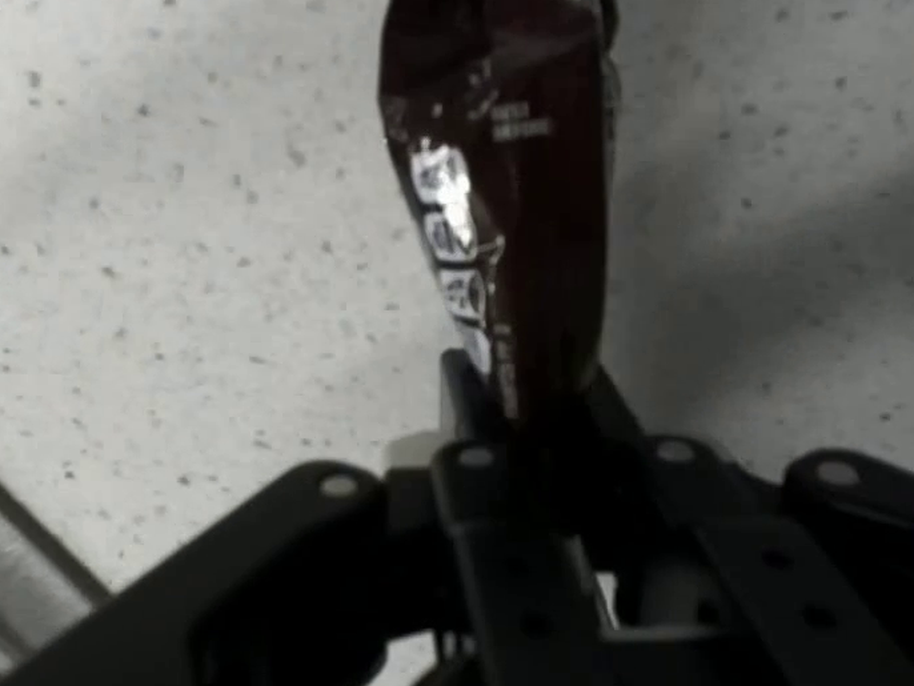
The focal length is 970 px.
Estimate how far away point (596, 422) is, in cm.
14.1
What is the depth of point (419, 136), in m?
0.130
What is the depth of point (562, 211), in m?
0.130
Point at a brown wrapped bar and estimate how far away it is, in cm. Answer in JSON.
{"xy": [529, 161], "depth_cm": 12.6}
